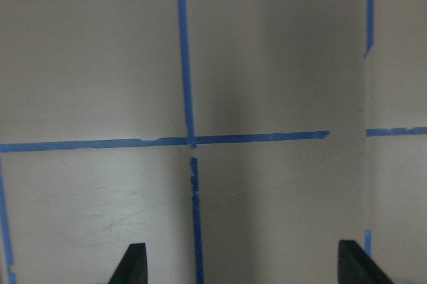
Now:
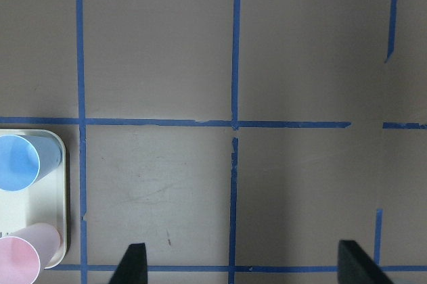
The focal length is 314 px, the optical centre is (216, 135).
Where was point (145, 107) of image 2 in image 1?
[78, 128]
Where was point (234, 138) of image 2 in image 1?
[192, 159]
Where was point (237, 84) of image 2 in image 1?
[192, 92]
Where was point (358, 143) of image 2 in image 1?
[339, 155]
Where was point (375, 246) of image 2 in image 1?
hidden
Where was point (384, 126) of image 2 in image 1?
[367, 134]
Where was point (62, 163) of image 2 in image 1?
out of view
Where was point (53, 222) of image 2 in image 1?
out of view
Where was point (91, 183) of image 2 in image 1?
[16, 226]
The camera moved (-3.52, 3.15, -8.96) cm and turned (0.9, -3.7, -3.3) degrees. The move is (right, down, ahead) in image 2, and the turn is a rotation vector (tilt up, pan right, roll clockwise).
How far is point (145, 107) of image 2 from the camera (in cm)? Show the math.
In image 1: (78, 128)
Lens distortion: small
With the camera's turn undone = (78, 128) rotated by (-0.9, 3.7, 3.3) degrees = (102, 126)
Parallax in x = 102 - 145 = -43 px
Pixels from centre = 102 - 216 = -114 px
Depth = (focal length × move right - pixels from centre × move ahead) / parallax = (314 × (-3.52) - (-114) × (-8.96)) / (-43) = (-1105.28 - 1021.44) / (-43) = -2126.72 / (-43) = 49.5 cm
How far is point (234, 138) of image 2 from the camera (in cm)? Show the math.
In image 1: (192, 159)
Lens distortion: small
With the camera's turn undone = (192, 159) rotated by (-0.9, 3.7, 3.3) degrees = (211, 163)
Parallax in y = 163 - 138 = 25 px
Pixels from centre = 163 - 135 = 28 px
Depth = (focal length × move down - pixels from centre × move ahead) / parallax = (314 × 3.15 - 28 × (-8.96)) / 25 = (989.1 - (-250.88)) / 25 = 1239.98 / 25 = 49.6 cm
